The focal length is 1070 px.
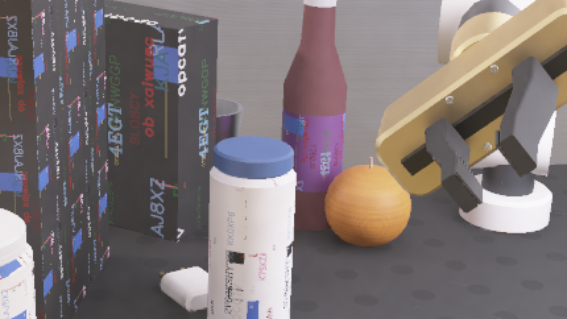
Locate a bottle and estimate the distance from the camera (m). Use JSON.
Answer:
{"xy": [315, 108], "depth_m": 1.000}

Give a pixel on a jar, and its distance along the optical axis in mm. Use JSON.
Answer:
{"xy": [251, 240], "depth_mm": 785}

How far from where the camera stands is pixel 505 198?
3.439ft

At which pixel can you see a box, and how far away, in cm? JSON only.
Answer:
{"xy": [32, 79], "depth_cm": 72.4}

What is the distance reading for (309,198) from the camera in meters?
1.029

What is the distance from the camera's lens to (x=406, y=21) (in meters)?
1.490

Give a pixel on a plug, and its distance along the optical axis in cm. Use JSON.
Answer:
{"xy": [187, 288], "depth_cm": 87.1}

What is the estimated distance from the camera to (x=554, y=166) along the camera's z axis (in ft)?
4.127

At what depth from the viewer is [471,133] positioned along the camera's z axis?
662 mm

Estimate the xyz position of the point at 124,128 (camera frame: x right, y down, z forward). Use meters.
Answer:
(-0.142, -0.027, 0.994)

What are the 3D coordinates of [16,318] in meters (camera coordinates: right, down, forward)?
(-0.162, 0.097, 0.672)

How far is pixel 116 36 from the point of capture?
97.0 cm

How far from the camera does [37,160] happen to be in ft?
2.435

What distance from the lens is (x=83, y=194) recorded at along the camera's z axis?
0.866 metres
